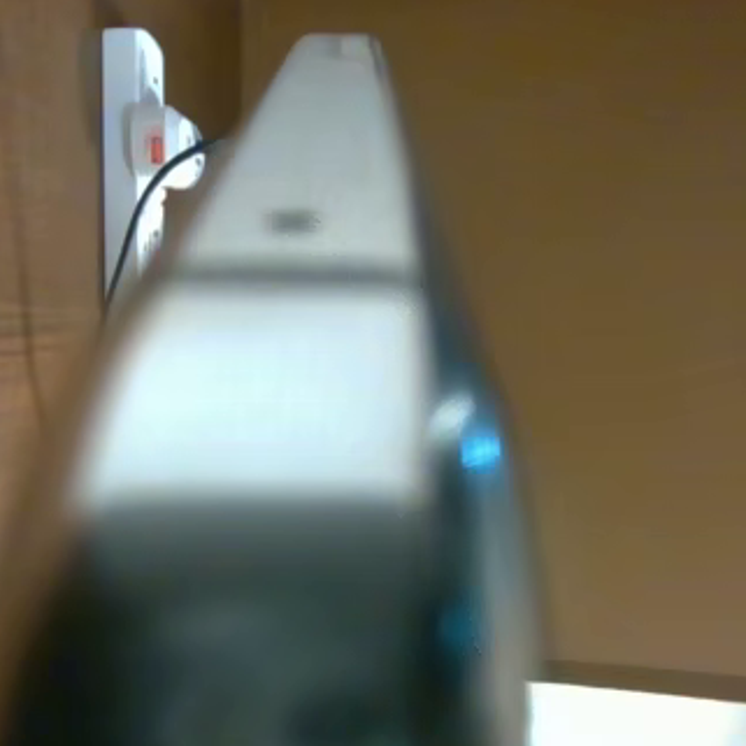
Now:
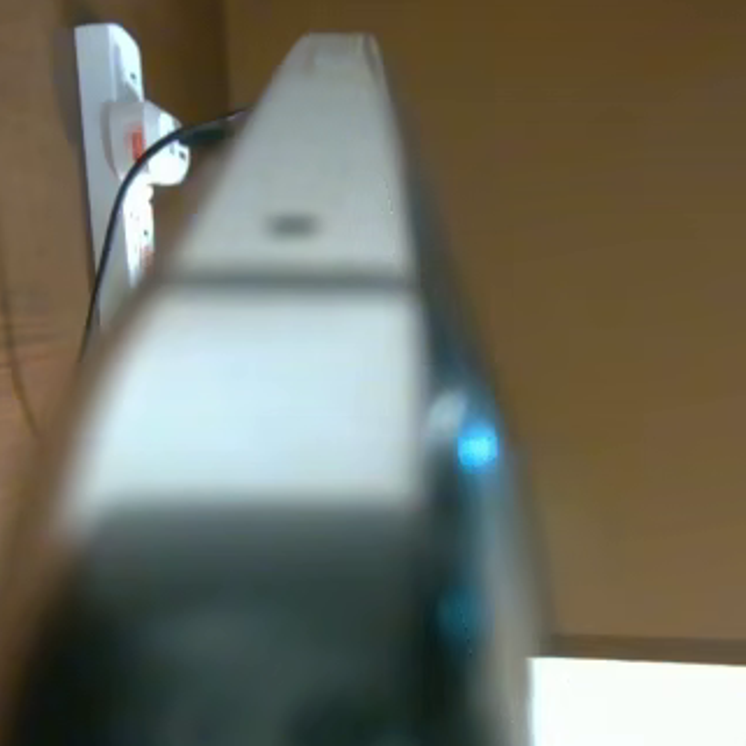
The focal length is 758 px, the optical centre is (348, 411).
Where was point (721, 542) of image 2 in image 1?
[692, 576]
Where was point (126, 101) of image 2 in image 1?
[148, 104]
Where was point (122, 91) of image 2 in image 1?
[144, 95]
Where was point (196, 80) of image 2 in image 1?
[212, 85]
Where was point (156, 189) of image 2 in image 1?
[169, 192]
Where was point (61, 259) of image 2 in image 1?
[75, 253]
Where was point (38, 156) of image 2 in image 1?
[61, 152]
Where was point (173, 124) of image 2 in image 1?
[192, 131]
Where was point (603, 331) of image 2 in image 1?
[591, 362]
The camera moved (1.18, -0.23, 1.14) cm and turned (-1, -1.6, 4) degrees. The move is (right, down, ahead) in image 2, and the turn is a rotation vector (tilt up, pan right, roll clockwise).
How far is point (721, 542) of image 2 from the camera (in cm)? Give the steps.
Same point in image 1: (692, 576)
Lens distortion: small
Corrected for the turn = (692, 576) rotated by (1, 1.6, -4) degrees = (727, 539)
Parallax in x = 727 − 721 = 6 px, too small to triangulate
Depth by eye ≈ 87.7 cm
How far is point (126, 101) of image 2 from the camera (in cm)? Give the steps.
Same point in image 1: (148, 104)
Lens distortion: small
Corrected for the turn = (148, 104) rotated by (1, 1.6, -4) degrees = (148, 105)
Parallax in x = 148 − 126 = 22 px
Pixels from centre = 148 − 348 = -200 px
Depth = (focal length × move right − pixels from centre × move ahead) ÷ parallax = (758 × 1.18 − (-200) × 1.14) ÷ 22 = (894.44 − (-228)) ÷ 22 = 1122.44 ÷ 22 = 51.0 cm
